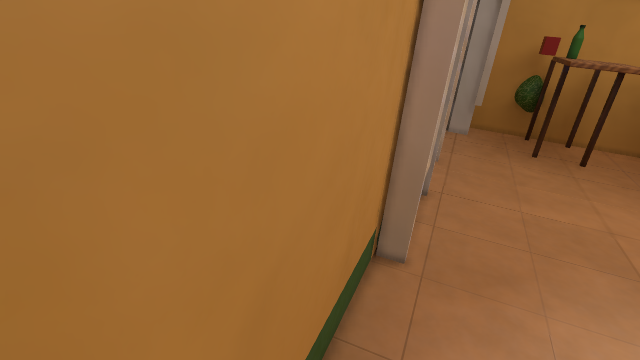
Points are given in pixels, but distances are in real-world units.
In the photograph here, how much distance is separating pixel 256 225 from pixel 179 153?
146mm

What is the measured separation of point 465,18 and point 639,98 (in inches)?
82.14

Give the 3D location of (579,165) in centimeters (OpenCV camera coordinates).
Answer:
(174.5, -9.7, 238.7)

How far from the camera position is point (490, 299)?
42.93 inches

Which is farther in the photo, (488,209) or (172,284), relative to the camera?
(488,209)

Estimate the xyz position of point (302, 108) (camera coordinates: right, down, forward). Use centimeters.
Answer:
(-2.0, -8.0, 39.9)

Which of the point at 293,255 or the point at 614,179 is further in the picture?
the point at 614,179

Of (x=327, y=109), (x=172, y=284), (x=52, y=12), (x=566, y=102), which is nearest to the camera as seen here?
(x=52, y=12)

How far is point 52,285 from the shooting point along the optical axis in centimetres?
17.4

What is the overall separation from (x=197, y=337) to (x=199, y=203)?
12.7cm

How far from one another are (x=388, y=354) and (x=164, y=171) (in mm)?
825

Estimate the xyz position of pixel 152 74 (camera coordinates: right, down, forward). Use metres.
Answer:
(-0.094, -0.059, 0.199)

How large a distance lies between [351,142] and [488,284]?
82.9cm

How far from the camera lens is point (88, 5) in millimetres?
158

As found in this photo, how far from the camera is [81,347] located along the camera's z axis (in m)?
0.198

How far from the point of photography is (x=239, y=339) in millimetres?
389

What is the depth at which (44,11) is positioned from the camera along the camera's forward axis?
143 mm

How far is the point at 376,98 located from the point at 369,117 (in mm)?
48

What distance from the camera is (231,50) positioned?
259 millimetres

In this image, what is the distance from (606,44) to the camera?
253.4 cm

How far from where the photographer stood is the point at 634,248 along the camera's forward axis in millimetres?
1451

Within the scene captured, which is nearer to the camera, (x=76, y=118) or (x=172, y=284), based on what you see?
(x=76, y=118)

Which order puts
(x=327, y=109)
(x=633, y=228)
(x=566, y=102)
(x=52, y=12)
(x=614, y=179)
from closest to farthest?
1. (x=52, y=12)
2. (x=327, y=109)
3. (x=633, y=228)
4. (x=614, y=179)
5. (x=566, y=102)
